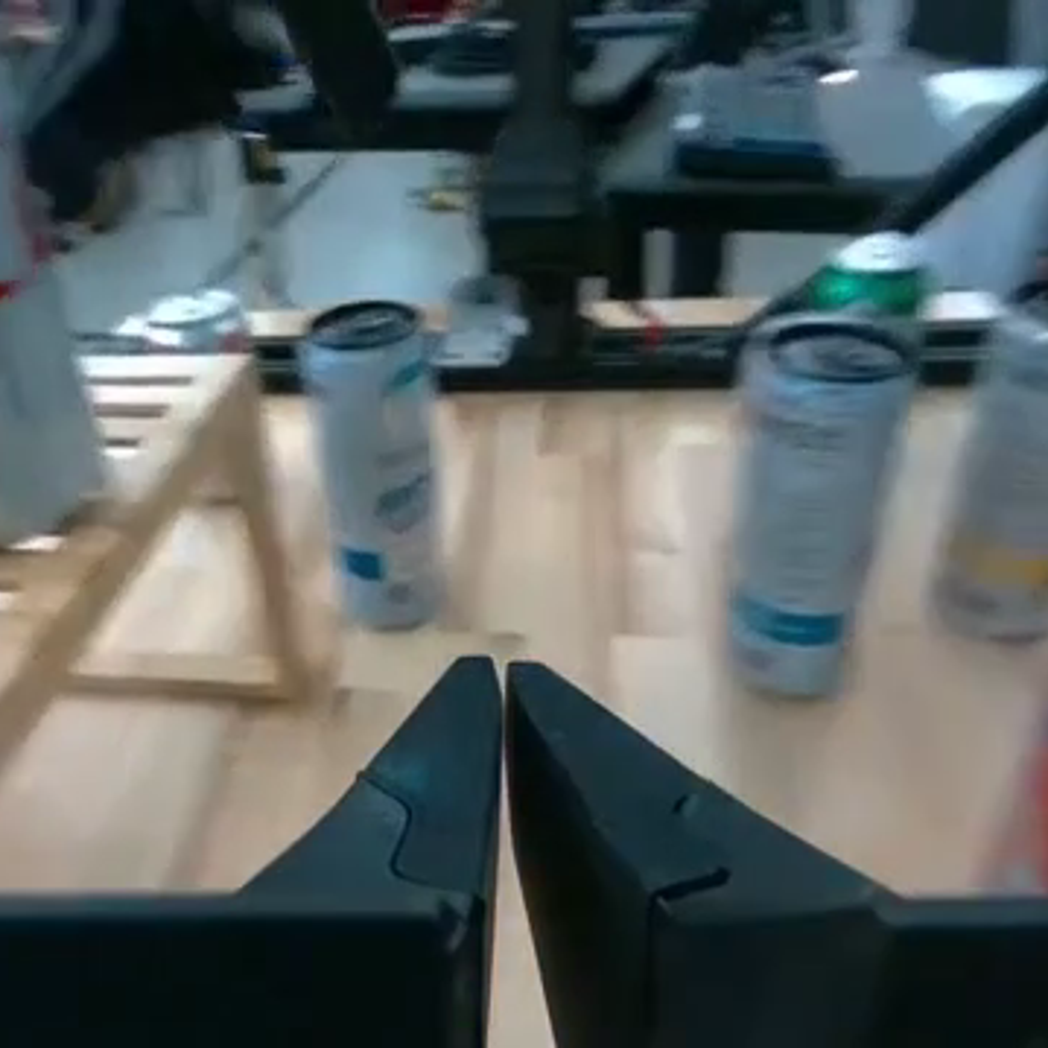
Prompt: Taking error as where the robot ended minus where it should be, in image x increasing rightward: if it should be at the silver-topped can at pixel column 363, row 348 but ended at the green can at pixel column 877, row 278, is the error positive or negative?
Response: positive

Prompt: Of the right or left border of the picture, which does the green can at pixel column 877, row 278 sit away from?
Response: left

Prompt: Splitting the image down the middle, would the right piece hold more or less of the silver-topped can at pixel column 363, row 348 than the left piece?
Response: less

